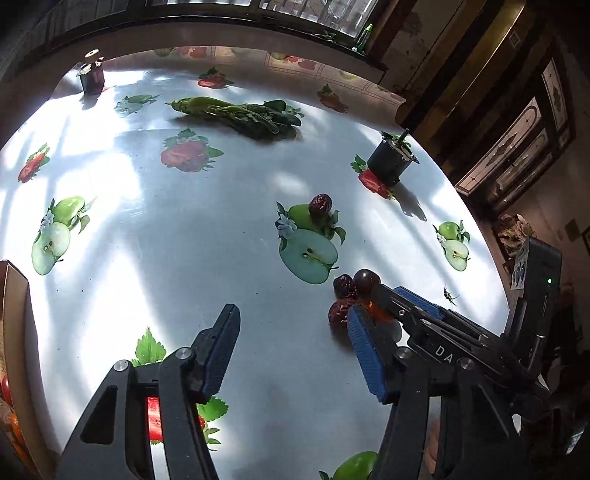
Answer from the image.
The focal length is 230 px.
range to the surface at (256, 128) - 10.5 in.
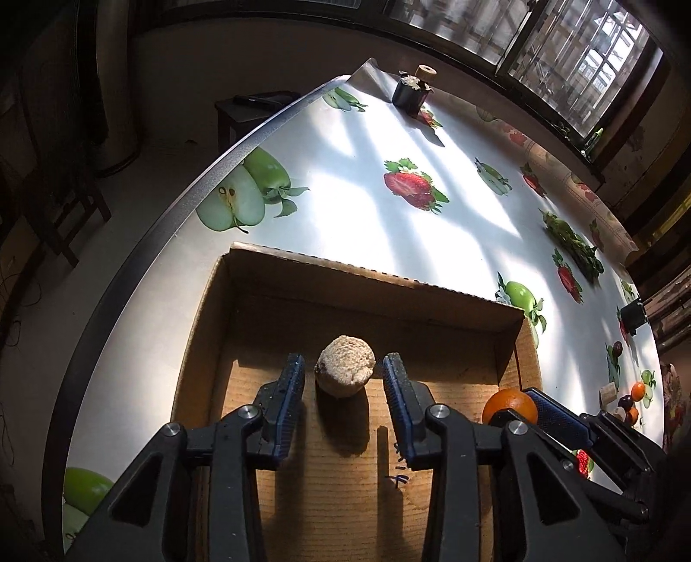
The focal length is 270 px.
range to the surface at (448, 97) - 15.6 in.
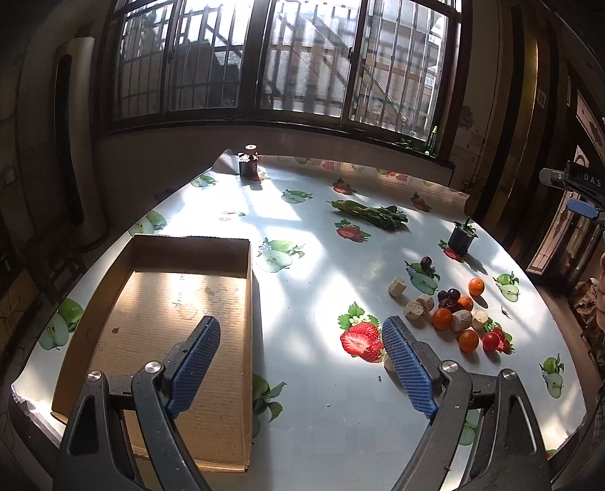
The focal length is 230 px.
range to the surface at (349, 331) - 10.7 in.
